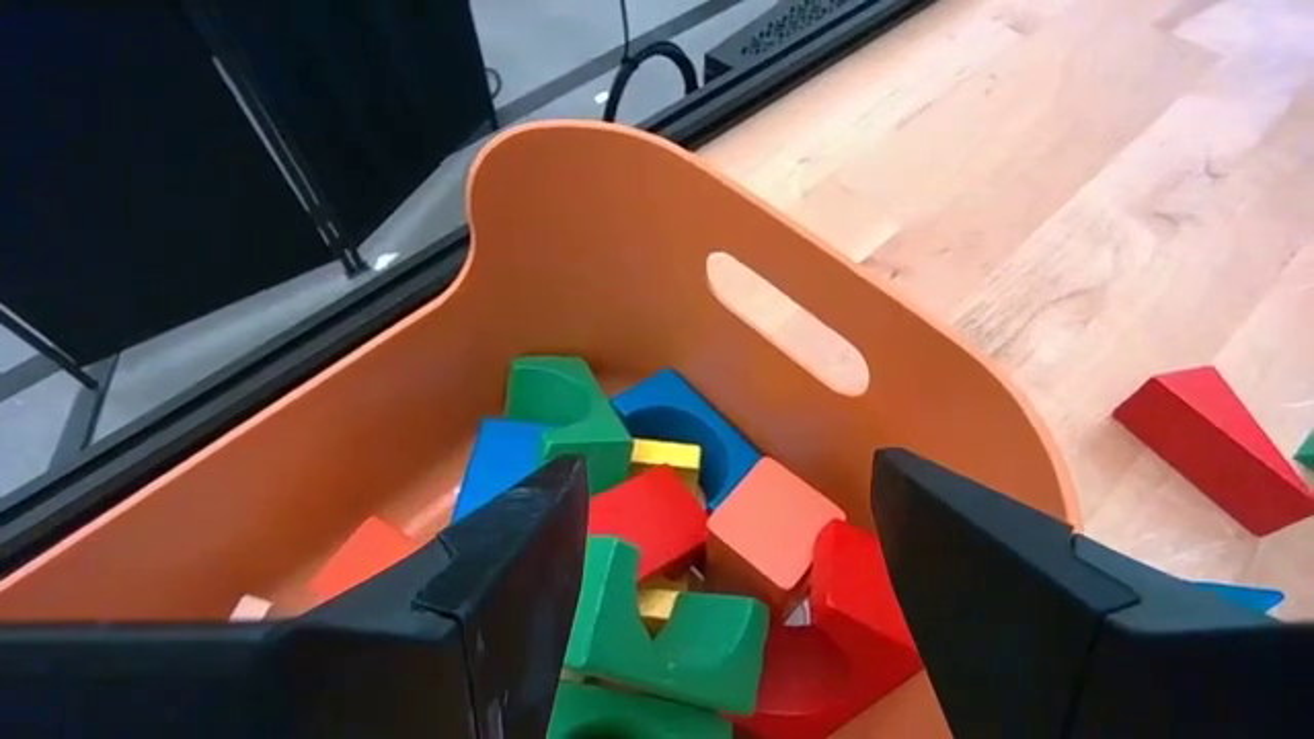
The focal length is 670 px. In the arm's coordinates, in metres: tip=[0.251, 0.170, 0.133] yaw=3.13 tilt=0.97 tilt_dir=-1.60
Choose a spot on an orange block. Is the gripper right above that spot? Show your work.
Orange block: pixel (768, 522)
Spot straight below the gripper: (693, 632)
Error right in the picture: about 0.022 m
Error up in the picture: about 0.027 m
Picture right, in the arm's axes = (cos(yaw), sin(yaw)) = (cos(3.13), sin(3.13)) = (-1.000, 0.012)
Picture up, in the arm's axes = (-sin(yaw), cos(yaw)) = (-0.012, -1.000)
Move = error right * picture right + error up * picture up = 0.022 * (-1.000, 0.012) + 0.027 * (-0.012, -1.000) = (-0.022, -0.027) m
Goal = tip + move = (0.251, 0.170) + (-0.022, -0.027) = (0.229, 0.143) m
Length of the move = sqrt((-0.022)^2 + (-0.027)^2) = 0.035 m
Lined up (within 0.02 m)? 0.035 >= 0.02, so no
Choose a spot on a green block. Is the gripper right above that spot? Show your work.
Green block: pixel (555, 391)
Spot straight below the gripper: (693, 632)
Error right in the picture: about -0.046 m
Error up in the picture: about 0.086 m
Picture right, in the arm's axes = (cos(yaw), sin(yaw)) = (cos(3.13), sin(3.13)) = (-1.000, 0.012)
Picture up, in the arm's axes = (-sin(yaw), cos(yaw)) = (-0.012, -1.000)
Move = error right * picture right + error up * picture up = -0.046 * (-1.000, 0.012) + 0.086 * (-0.012, -1.000) = (0.045, -0.087) m
Goal = tip + move = (0.251, 0.170) + (0.045, -0.087) = (0.296, 0.083) m
Length of the move = sqrt(0.045^2 + (-0.087)^2) = 0.098 m
Lined up (within 0.02 m)? 0.098 >= 0.02, so no
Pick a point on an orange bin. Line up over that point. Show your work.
Orange bin: pixel (608, 216)
Spot straight below the gripper: (693, 632)
Error right in the picture: about -0.025 m
Error up in the picture: about 0.116 m
Picture right, in the arm's axes = (cos(yaw), sin(yaw)) = (cos(3.13), sin(3.13)) = (-1.000, 0.012)
Picture up, in the arm's axes = (-sin(yaw), cos(yaw)) = (-0.012, -1.000)
Move = error right * picture right + error up * picture up = -0.025 * (-1.000, 0.012) + 0.116 * (-0.012, -1.000) = (0.024, -0.116) m
Goal = tip + move = (0.251, 0.170) + (0.024, -0.116) = (0.275, 0.054) m
Length of the move = sqrt(0.024^2 + (-0.116)^2) = 0.118 m
Lined up before the move (within 0.02 m)? 0.118 >= 0.02, so no
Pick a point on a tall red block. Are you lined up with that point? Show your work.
Tall red block: pixel (1183, 413)
Spot straight below the gripper: (693, 632)
Error right in the picture: about 0.189 m
Error up in the picture: about 0.084 m
Picture right, in the arm's axes = (cos(yaw), sin(yaw)) = (cos(3.13), sin(3.13)) = (-1.000, 0.012)
Picture up, in the arm's axes = (-sin(yaw), cos(yaw)) = (-0.012, -1.000)
Move = error right * picture right + error up * picture up = 0.189 * (-1.000, 0.012) + 0.084 * (-0.012, -1.000) = (-0.190, -0.082) m
Goal = tip + move = (0.251, 0.170) + (-0.190, -0.082) = (0.061, 0.088) m
Length of the move = sqrt((-0.190)^2 + (-0.082)^2) = 0.207 m
Lined up (within 0.02 m)? 0.207 >= 0.02, so no
